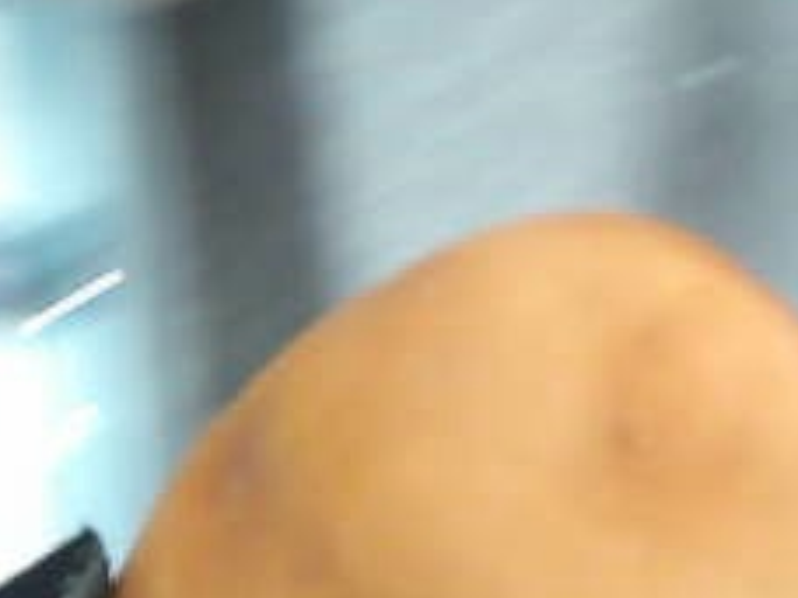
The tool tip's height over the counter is 88 mm.
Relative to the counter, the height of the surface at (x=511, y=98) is 0 mm.
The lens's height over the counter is 203 mm.
